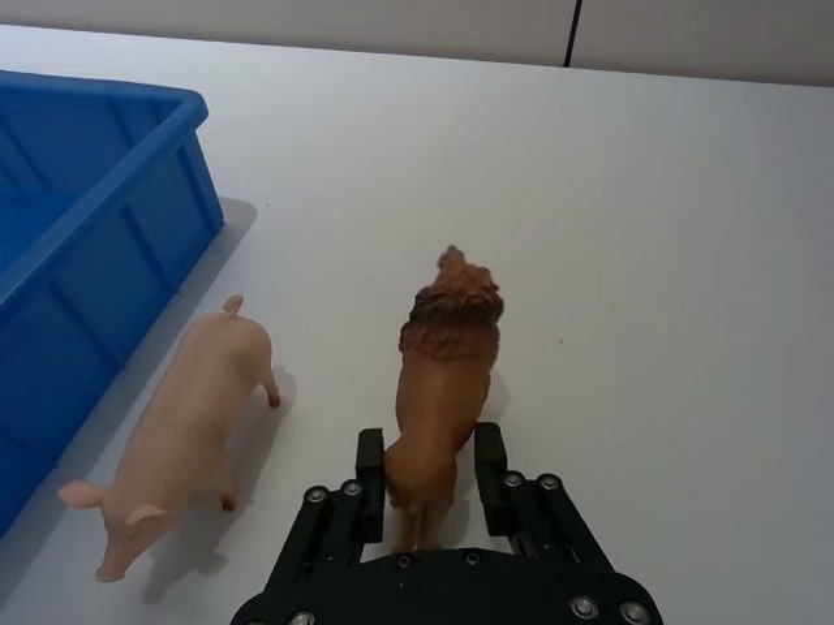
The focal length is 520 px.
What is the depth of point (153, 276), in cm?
23.6
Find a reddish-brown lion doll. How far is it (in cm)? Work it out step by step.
Pixel: (446, 378)
Edges: (397, 391), (481, 410)
Size in pixels = sqrt((481 - 397)**2 + (410 - 391)**2) = 86 px
Physical size ~ 2.8 cm
Distance from the camera = focal length * physical size / size in pixels = 520 * 2.8 / 86 = 16.9 cm
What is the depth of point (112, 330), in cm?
21.5
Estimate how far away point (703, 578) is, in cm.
16.8
